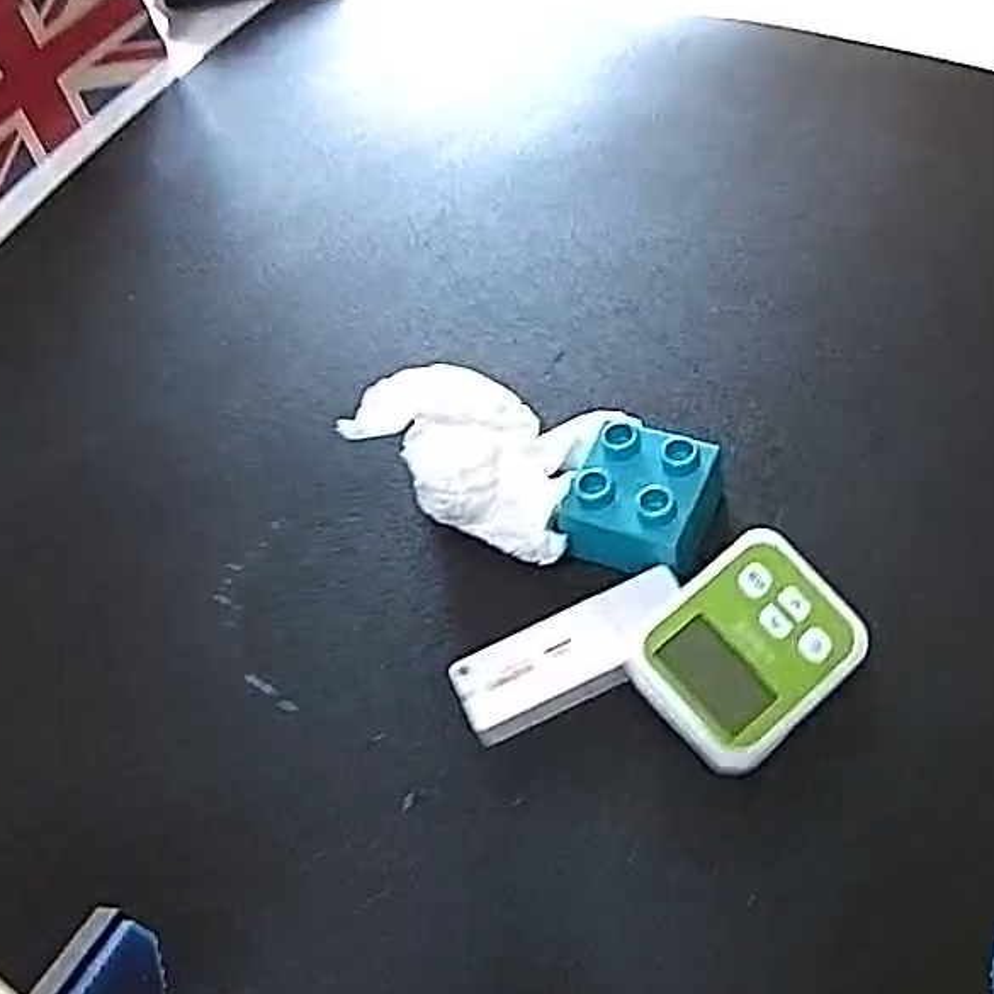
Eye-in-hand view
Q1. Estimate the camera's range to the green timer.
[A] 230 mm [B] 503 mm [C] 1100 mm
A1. A

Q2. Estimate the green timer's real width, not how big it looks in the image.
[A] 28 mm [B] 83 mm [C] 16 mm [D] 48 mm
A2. D

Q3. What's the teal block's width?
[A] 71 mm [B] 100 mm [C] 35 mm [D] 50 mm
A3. C

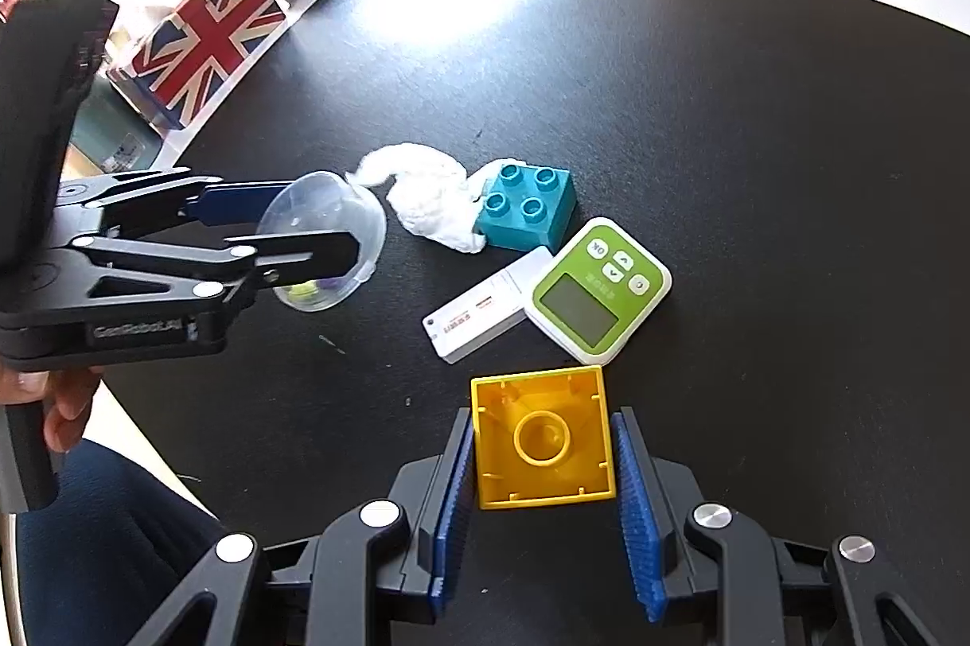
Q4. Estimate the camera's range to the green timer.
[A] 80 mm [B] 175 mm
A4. B

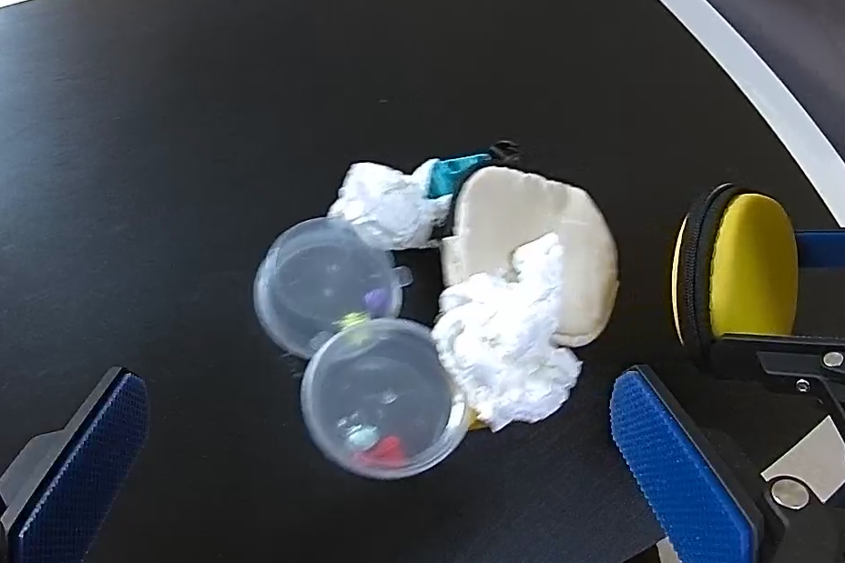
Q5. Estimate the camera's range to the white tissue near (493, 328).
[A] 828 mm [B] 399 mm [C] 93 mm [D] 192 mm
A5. D

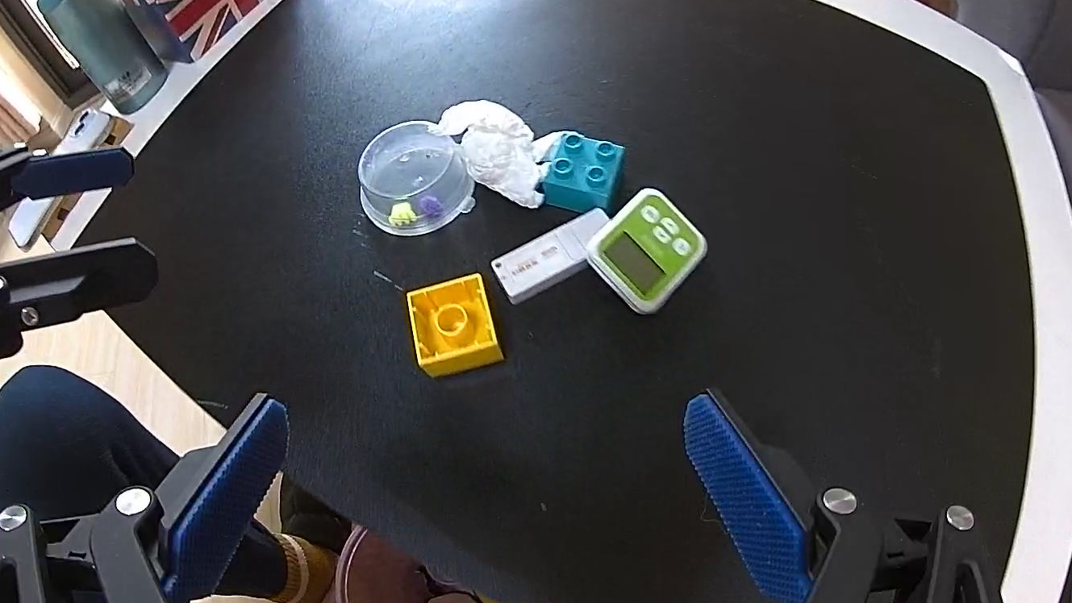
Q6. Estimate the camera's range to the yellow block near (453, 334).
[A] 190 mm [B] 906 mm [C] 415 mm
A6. A

